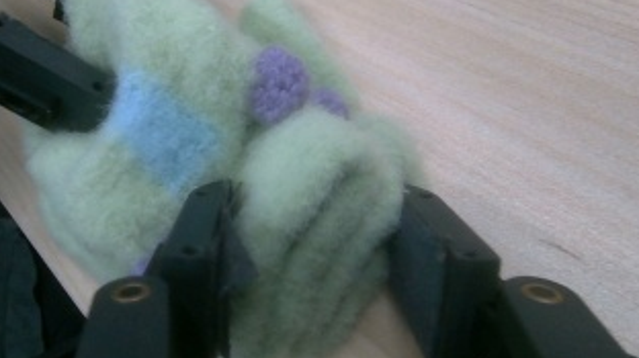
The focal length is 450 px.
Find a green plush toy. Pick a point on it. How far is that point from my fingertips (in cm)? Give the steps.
Where the fingertips would meet: pixel (302, 214), depth ≈ 11.2 cm
Green plush toy: pixel (234, 109), depth ≈ 10.7 cm
Forward = object depth - fingertip depth = 10.7 - 11.2 = -0.5 cm
Right of the fingertips ≈ -1.7 cm
Down from the fingertips ≈ -2.5 cm
Total distance = √(forward² + right² + down²) = √((-0.5)² + (-1.7)² + (-2.5)²) = 3.1 cm
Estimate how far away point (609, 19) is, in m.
0.11
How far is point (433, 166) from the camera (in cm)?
11.4
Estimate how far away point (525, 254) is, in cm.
9.9
